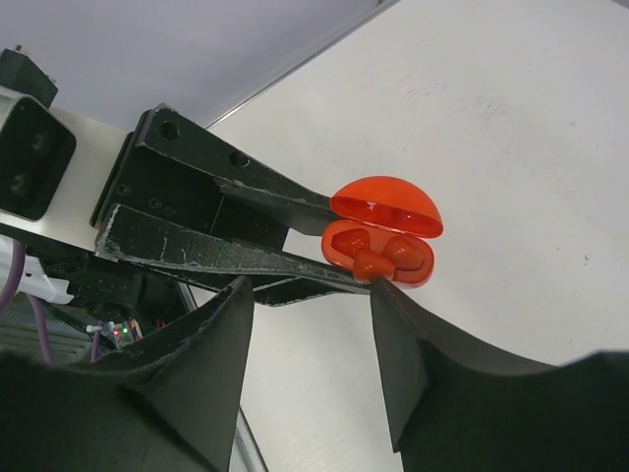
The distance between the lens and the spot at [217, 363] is 0.093 meters.
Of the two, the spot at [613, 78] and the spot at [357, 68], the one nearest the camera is the spot at [613, 78].
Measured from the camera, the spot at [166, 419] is 0.062 meters away.
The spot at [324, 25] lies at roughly 0.696 meters from the camera.
